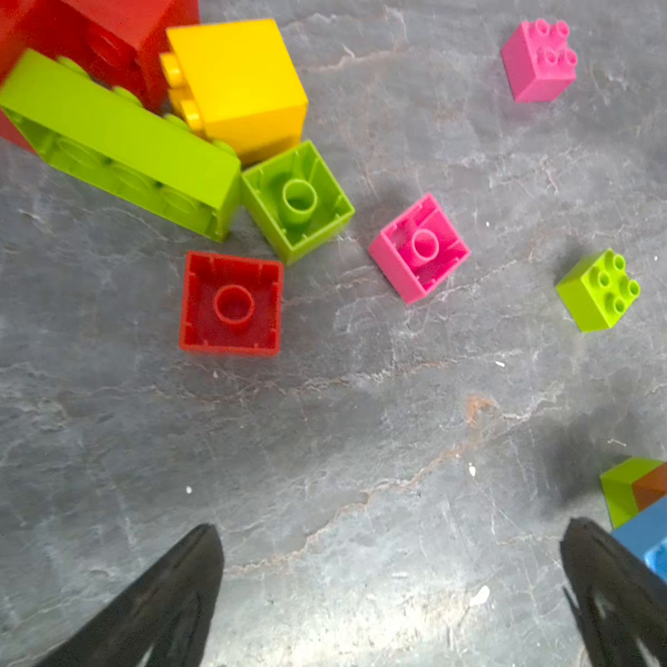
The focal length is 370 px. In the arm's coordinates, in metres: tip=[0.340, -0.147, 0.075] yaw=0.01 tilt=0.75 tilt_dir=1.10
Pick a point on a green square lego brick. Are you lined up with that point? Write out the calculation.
Green square lego brick: at (597, 290)
Spot straight below the gripper: (325, 493)
Offset right in the image ~ 0.140 m
Offset up in the image ~ 0.091 m
Image right, in the arm's axes = (cos(yaw), sin(yaw)) = (cos(0.01), sin(0.01)) = (1.000, 0.010)
Image up, in the arm's axes = (-sin(yaw), cos(yaw)) = (-0.010, 1.000)
Move = offset right * image right + offset up * image up = 0.140 * (1.000, 0.010) + 0.091 * (-0.010, 1.000) = (0.139, 0.092) m
Goal = tip + move = (0.340, -0.147) + (0.139, 0.092) = (0.479, -0.055) m
Length of the move = sqrt(0.139**2 + 0.092**2) = 0.167 m
Lined up (within 0.02 m)? 0.167 >= 0.02, so no
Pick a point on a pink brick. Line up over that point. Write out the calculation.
Pink brick: at (538, 56)
Spot straight below the gripper: (325, 493)
Offset right in the image ~ 0.107 m
Offset up in the image ~ 0.213 m
Image right, in the arm's axes = (cos(yaw), sin(yaw)) = (cos(0.01), sin(0.01)) = (1.000, 0.010)
Image up, in the arm's axes = (-sin(yaw), cos(yaw)) = (-0.010, 1.000)
Move = offset right * image right + offset up * image up = 0.107 * (1.000, 0.010) + 0.213 * (-0.010, 1.000) = (0.105, 0.214) m
Goal = tip + move = (0.340, -0.147) + (0.105, 0.214) = (0.445, 0.067) m
Length of the move = sqrt(0.105**2 + 0.214**2) = 0.238 m
Lined up before moving (within 0.02 m)? 0.238 >= 0.02, so no
